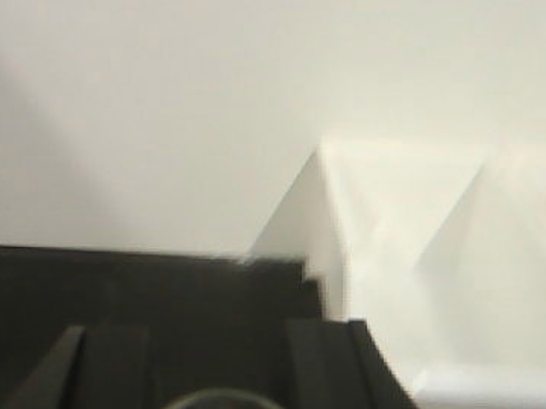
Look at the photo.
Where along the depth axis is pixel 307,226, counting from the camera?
27.3in.
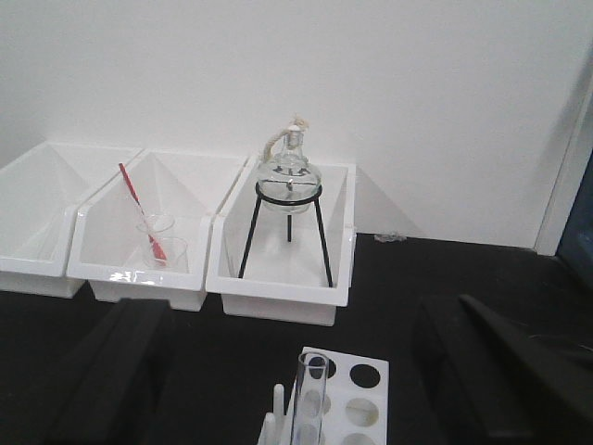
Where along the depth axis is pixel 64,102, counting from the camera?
26.4in.
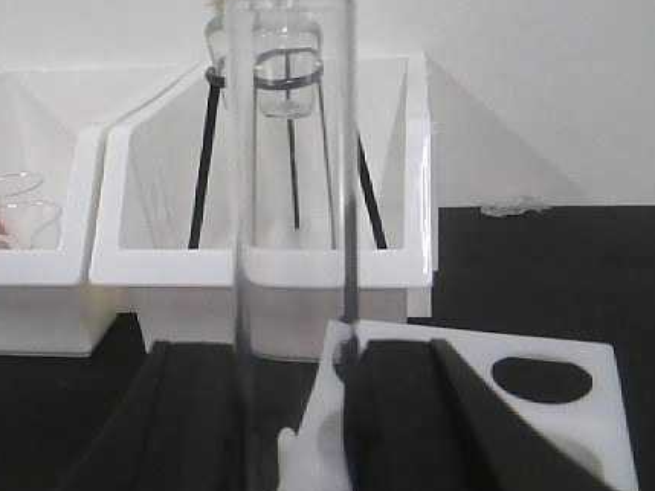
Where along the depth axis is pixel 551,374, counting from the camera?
14.3in.
